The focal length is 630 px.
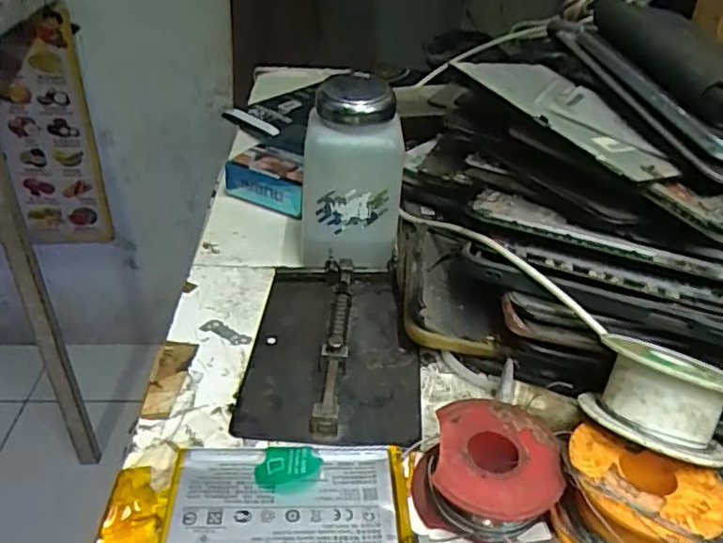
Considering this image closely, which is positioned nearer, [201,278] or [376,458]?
[376,458]

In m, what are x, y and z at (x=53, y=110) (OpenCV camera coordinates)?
(-0.677, -0.355, 1.389)

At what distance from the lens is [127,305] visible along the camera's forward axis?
1.654 m

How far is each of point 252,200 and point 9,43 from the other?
116.8cm

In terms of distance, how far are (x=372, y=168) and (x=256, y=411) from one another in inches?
5.33

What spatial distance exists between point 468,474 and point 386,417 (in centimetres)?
5.7

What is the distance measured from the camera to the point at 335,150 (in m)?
0.324

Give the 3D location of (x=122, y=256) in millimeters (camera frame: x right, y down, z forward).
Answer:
(-599, -37, 1582)

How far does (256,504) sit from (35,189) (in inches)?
57.78

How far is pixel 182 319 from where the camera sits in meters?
0.319

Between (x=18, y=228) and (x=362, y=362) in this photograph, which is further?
(x=18, y=228)

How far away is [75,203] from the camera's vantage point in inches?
58.58

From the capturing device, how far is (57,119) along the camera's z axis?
1398 millimetres

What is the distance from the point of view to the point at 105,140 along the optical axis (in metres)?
1.416

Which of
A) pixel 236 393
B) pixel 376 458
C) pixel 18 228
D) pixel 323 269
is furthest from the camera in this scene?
pixel 18 228

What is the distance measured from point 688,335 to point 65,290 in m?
1.612

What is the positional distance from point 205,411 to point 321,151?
0.468 feet

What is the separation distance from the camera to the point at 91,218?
1.516 m

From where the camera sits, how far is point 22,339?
5.517ft

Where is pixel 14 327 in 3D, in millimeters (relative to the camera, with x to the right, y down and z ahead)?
(-923, 149, 1677)

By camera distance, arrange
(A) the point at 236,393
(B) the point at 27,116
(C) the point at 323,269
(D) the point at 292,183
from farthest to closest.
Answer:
(B) the point at 27,116 > (D) the point at 292,183 > (C) the point at 323,269 > (A) the point at 236,393

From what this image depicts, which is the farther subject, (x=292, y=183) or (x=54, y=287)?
(x=54, y=287)

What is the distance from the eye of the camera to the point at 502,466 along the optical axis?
0.736ft
